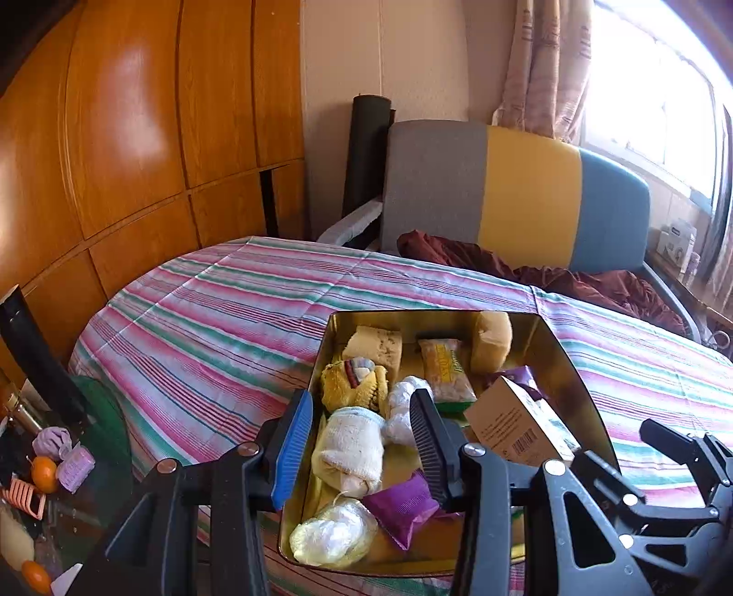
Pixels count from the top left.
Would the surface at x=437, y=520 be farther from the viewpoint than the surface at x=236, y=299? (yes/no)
no
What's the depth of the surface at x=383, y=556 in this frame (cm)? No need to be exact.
16
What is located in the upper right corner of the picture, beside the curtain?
It is a bright window.
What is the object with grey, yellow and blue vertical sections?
A chair backrest
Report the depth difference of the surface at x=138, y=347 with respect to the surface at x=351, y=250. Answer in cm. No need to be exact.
-25
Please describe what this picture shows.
The picture shows black gripper fingers in front of a gold-coloured tray of assorted packets, cloths and a small box, resting on a striped cover in a room with wooden panelling.
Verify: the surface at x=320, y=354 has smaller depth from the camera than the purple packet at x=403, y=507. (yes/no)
no
